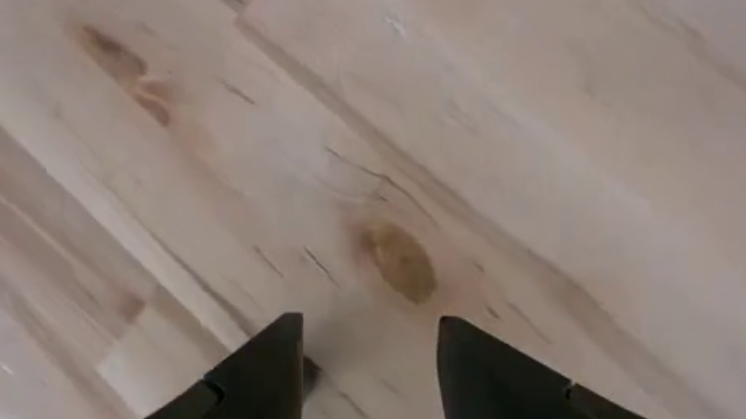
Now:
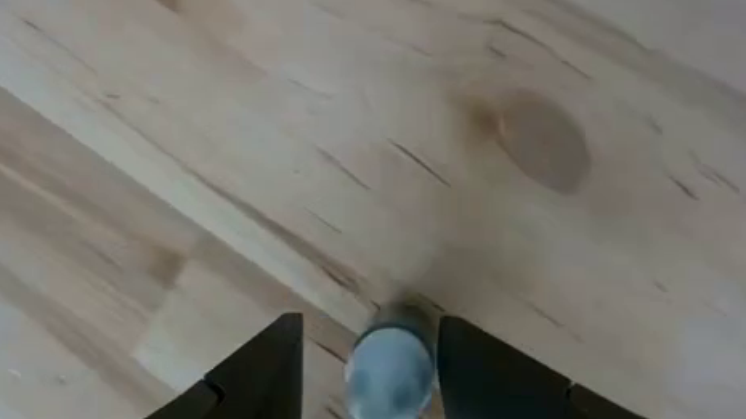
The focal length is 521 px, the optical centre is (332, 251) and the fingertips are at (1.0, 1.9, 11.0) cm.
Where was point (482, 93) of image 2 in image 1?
[367, 224]
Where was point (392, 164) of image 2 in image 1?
[300, 263]
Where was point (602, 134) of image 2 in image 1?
[443, 265]
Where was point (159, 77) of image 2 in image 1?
[146, 171]
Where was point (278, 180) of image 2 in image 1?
[217, 258]
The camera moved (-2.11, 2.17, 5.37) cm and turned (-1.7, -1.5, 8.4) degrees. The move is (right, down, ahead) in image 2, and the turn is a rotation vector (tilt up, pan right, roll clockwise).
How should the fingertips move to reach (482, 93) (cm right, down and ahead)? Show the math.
Match in image 1: (367, 224)
Lens distortion: small
Corrected for the turn = (367, 224) rotated by (1.7, 1.5, -8.4) degrees = (375, 203)
Shift in y = 203 - 93 = 110 px
Pixels from centre = 203 - 251 = -48 px
Depth = (focal length * move down - pixels from centre * move ahead) / shift = (521 * 2.17 - (-48) * 5.37) / 110 = (1130.57 - (-257.76)) / 110 = 1388.33 / 110 = 12.6 cm
Right of the camera = (x - centre x) * depth / focal length = (482 - 332) * 12.6 / 521 = 3.6 cm
Down from the camera = (y - centre y) * depth / focal length = (93 - 251) * 12.6 / 521 = -3.8 cm
Offset = (right, down, depth) - fingertips = (3.6, -3.8, 12.6) - (1.0, 1.9, 11.0) = (2.6, -5.7, 1.6) cm
If I closed now, would that point be between the fingertips? no
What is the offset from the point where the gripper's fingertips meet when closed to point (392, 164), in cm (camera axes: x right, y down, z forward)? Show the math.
Match in image 1: (300, 263)
Lens distortion: small
Corrected for the turn = (300, 263) rotated by (1.7, 1.5, -8.4) degrees = (315, 251)
Shift in y = 251 - 164 = 87 px
Pixels from centre = 251 - 251 = 0 px
Depth = (focal length * move down - pixels from centre * move ahead) / shift = (521 * 2.17 - 0 * 5.37) / 87 = (1130.57 - 0) / 87 = 1130.57 / 87 = 13.0 cm
Right of the camera = (x - centre x) * depth / focal length = (392 - 332) * 13.0 / 521 = 1.5 cm
Down from the camera = (y - centre y) * depth / focal length = (164 - 251) * 13.0 / 521 = -2.2 cm
Offset = (right, down, depth) - fingertips = (1.5, -2.2, 13.0) - (1.0, 1.9, 11.0) = (0.5, -4.1, 2.0) cm
If I closed now, would that point be between the fingertips? no
